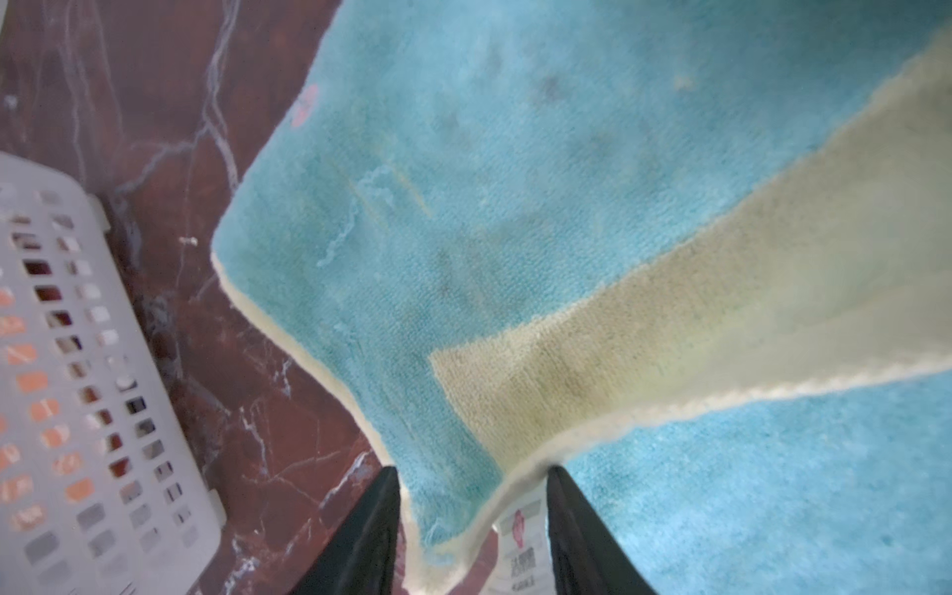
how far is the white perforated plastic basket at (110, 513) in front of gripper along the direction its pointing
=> Around 2.2cm forward.
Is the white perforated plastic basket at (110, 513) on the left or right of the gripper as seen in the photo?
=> I'm going with left.
